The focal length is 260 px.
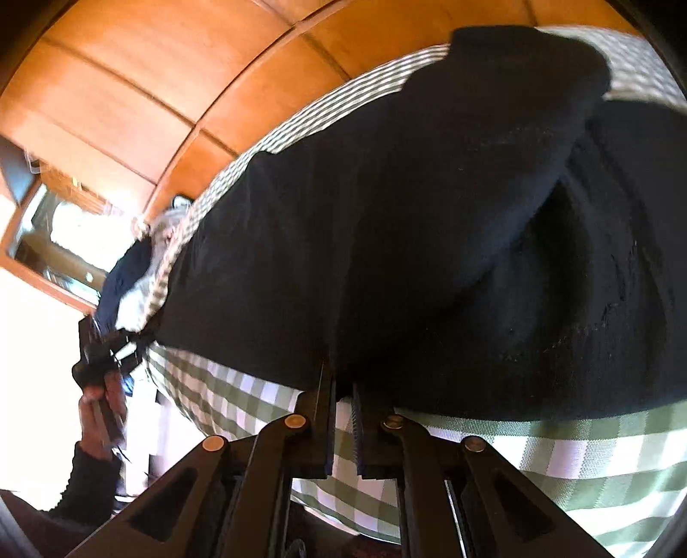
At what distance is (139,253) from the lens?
0.734m

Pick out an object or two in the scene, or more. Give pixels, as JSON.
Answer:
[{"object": "pants", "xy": [430, 215]}]

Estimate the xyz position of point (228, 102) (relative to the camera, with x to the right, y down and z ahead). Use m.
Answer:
(-0.258, -0.443, 0.448)

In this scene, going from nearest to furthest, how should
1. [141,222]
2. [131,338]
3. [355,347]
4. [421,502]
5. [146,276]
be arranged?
[421,502] → [355,347] → [131,338] → [146,276] → [141,222]

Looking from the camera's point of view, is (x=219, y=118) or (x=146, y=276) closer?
(x=219, y=118)

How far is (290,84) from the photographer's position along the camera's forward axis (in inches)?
15.78

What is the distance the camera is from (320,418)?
7.8 centimetres

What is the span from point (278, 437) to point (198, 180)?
899mm

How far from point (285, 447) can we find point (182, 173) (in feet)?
3.002

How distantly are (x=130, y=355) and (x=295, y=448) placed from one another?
0.462m

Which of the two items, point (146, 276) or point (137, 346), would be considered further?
point (146, 276)

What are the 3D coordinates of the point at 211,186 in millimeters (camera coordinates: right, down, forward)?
(-367, -309, 641)

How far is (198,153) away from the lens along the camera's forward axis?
1.997 feet

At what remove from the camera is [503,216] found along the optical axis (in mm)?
89

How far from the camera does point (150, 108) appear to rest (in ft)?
1.415

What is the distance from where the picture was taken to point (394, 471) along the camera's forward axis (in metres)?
0.062

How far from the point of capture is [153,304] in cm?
52.4
